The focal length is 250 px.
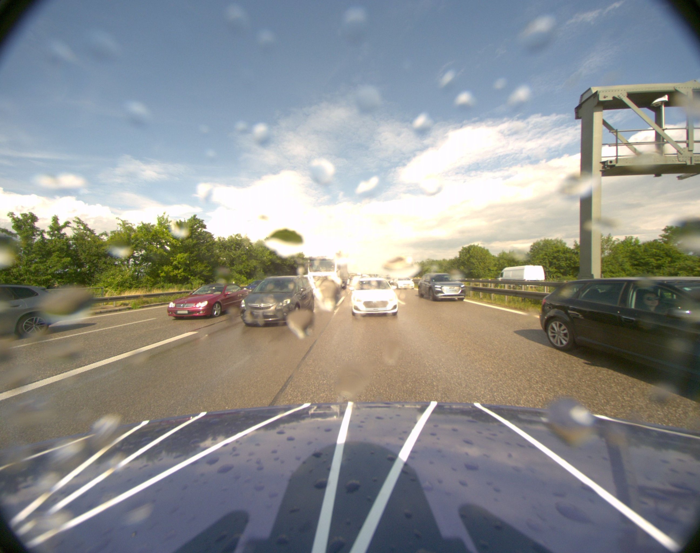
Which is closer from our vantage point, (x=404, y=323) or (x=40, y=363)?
(x=40, y=363)

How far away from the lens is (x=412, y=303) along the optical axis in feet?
45.8

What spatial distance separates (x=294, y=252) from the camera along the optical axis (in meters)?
63.6

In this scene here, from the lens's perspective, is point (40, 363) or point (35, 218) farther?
point (35, 218)

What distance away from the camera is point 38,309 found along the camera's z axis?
736 centimetres

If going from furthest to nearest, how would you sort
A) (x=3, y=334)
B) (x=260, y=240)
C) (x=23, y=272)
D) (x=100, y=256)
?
(x=260, y=240), (x=100, y=256), (x=23, y=272), (x=3, y=334)

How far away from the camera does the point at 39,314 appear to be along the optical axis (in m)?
7.35

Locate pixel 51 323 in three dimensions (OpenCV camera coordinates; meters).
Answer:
(-9.31, 1.39, 7.64)

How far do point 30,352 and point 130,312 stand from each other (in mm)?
9149

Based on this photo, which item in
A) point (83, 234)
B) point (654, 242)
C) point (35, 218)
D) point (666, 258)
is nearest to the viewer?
point (35, 218)

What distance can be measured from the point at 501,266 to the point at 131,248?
6382 centimetres

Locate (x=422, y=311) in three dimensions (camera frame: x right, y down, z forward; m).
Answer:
(3.19, 1.45, 11.00)

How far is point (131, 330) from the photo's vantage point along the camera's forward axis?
847cm

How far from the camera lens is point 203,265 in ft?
90.5

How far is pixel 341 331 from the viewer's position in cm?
745

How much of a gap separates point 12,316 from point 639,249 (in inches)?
2144

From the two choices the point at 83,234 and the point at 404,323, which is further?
the point at 83,234

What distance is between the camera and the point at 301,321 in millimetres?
9509

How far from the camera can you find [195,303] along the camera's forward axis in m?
9.64

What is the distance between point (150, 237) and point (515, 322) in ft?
91.7

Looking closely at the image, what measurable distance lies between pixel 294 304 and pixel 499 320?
23.3 feet

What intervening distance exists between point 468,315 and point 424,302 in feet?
15.7

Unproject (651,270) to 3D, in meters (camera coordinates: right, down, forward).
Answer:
(37.19, -1.02, 30.50)
